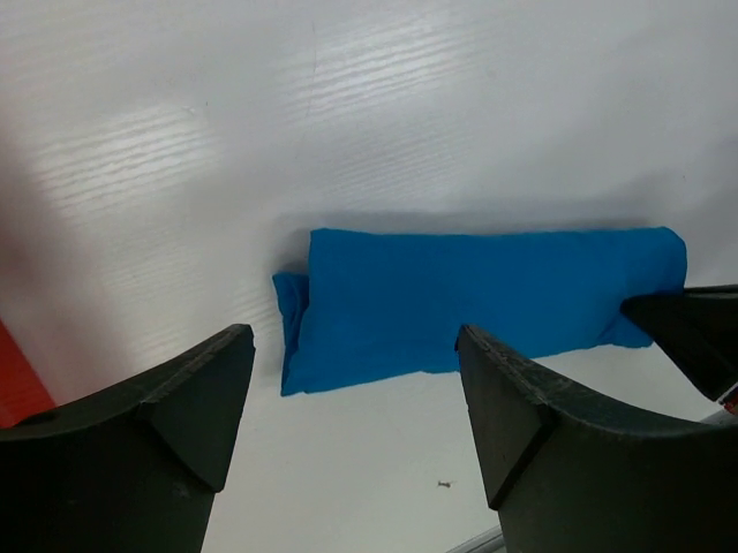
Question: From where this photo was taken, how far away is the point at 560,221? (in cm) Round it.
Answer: Estimated at 31 centimeters.

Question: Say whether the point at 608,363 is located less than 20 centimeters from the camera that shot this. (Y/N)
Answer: N

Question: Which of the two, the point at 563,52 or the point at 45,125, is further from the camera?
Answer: My answer is the point at 563,52.

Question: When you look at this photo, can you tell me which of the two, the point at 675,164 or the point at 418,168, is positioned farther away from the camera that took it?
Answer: The point at 675,164 is the farther one.

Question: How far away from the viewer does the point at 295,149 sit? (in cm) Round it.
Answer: Roughly 25 centimeters.

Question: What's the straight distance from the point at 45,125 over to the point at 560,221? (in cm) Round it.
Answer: roughly 30 centimeters

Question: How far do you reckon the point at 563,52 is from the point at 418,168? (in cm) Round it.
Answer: Best guess: 12 centimeters.

